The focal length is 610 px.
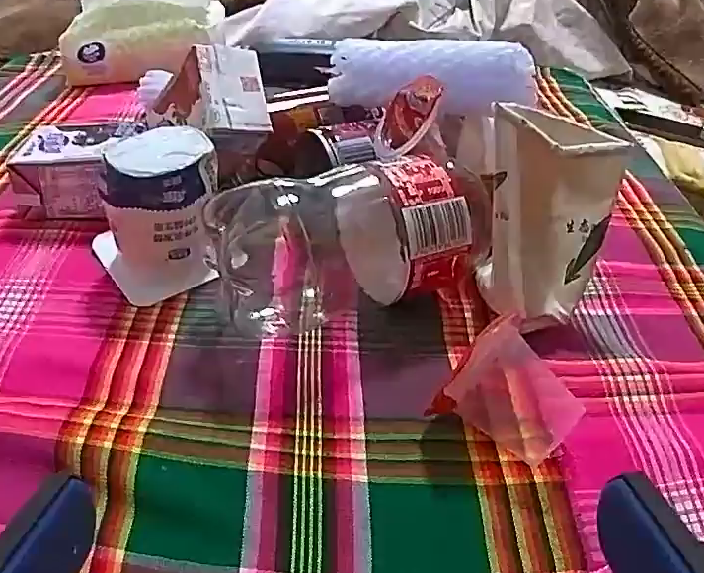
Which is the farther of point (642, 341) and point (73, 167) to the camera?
point (73, 167)

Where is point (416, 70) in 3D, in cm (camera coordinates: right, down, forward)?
(3.1, -10.4, 27.9)

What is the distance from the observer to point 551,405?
187mm

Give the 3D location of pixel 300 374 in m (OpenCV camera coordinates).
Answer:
(-0.019, 0.034, 0.230)

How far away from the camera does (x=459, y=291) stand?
27.5 cm

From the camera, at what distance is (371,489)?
0.191m

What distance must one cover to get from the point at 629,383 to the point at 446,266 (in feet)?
0.299

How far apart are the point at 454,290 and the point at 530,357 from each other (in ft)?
0.299

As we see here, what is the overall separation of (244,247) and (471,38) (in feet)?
2.241

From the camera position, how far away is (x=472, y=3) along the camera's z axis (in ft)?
2.675

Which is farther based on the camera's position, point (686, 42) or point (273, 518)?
point (686, 42)

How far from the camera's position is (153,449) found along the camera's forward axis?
0.631ft

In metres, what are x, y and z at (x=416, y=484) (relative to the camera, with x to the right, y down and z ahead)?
(0.021, 0.065, 0.194)

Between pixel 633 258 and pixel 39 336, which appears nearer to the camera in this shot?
pixel 39 336

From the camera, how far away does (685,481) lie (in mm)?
193

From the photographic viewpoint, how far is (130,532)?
171 millimetres

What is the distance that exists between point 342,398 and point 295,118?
0.536ft

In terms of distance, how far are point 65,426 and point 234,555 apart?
0.251ft

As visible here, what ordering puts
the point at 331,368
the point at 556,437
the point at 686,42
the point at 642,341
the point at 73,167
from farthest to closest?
the point at 686,42
the point at 73,167
the point at 642,341
the point at 331,368
the point at 556,437

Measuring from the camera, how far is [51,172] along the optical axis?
0.287 m

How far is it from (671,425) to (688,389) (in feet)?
0.079

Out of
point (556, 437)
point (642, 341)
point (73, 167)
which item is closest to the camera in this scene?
point (556, 437)

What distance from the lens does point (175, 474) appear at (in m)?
0.186
